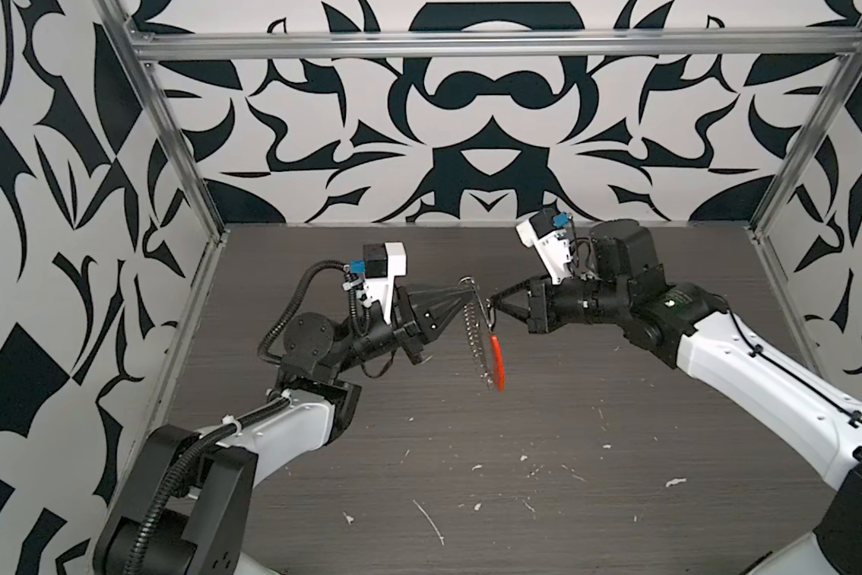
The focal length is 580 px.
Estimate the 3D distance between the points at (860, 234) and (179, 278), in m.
1.27
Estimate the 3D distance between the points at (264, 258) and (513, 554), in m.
0.78
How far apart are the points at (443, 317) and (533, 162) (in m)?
0.57
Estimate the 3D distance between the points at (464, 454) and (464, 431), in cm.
4.1
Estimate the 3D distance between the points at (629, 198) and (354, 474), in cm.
79.9
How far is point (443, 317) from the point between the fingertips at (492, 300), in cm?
9.2
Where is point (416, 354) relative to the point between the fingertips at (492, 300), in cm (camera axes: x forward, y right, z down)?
-9.1, -9.6, 6.1
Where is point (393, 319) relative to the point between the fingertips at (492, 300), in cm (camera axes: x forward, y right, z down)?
-10.4, -12.2, 1.8
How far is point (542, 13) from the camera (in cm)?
94.4
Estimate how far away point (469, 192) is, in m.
1.23
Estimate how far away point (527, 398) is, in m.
0.98
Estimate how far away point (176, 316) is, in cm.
114.7
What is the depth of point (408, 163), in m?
1.17
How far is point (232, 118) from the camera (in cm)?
108.8
